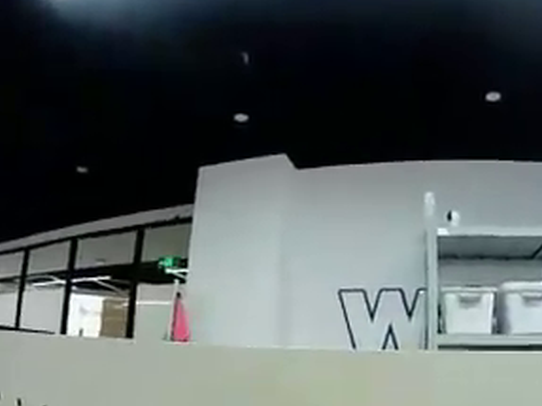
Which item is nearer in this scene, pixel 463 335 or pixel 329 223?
pixel 463 335

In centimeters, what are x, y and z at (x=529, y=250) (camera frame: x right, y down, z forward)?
(153.5, 18.8, 202.7)

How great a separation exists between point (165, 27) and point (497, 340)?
2409 mm

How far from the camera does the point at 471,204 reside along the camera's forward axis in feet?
8.44

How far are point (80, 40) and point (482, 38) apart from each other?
2.24 metres

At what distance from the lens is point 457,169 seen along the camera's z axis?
2715mm

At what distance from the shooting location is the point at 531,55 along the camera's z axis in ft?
6.05

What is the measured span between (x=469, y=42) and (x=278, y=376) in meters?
2.30

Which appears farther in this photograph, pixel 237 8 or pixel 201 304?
pixel 201 304

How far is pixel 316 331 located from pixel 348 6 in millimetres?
2033

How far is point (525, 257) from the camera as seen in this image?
84.94 inches

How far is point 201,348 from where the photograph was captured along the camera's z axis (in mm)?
136

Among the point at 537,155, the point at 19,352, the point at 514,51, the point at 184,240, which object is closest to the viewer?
the point at 19,352

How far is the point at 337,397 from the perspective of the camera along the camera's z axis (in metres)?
0.11

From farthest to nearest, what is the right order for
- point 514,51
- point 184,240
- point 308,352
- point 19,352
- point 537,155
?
point 184,240, point 537,155, point 514,51, point 19,352, point 308,352

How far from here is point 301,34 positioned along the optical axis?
2.09 metres

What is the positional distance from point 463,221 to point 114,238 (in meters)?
3.38

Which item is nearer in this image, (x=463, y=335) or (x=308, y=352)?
(x=308, y=352)

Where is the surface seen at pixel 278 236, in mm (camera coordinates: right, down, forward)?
(53, 237, 2790)

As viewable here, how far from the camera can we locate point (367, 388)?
112 millimetres

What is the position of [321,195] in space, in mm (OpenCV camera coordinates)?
(377, -62, 2986)

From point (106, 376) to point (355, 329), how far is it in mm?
2554

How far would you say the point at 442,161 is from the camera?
2797mm
